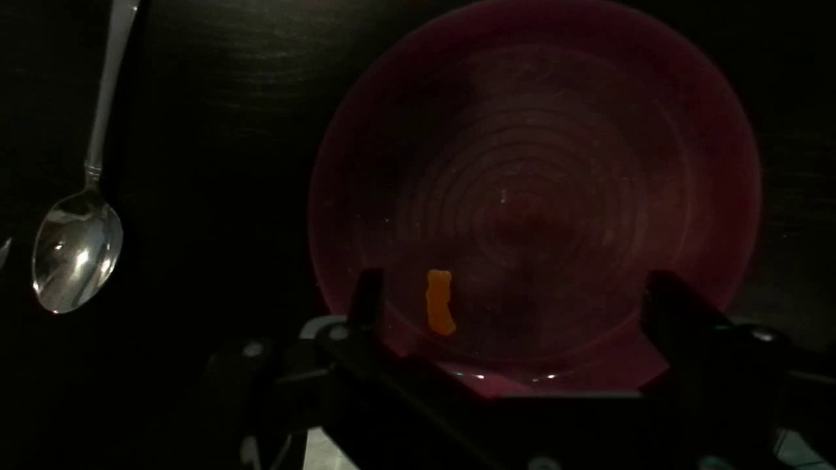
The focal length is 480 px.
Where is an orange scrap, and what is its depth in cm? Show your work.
Location: (439, 278)
Edges: (437, 270), (442, 335)
Size in the image = √((442 − 437)² + (335 − 270)²) = 65 px
Physical size ≈ 3.3 cm
Distance = focal length × physical size / size in the image = 480 × 3.3 / 65 = 24.4 cm
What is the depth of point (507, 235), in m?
0.223
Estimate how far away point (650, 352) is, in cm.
22.7
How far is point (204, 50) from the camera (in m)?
0.202
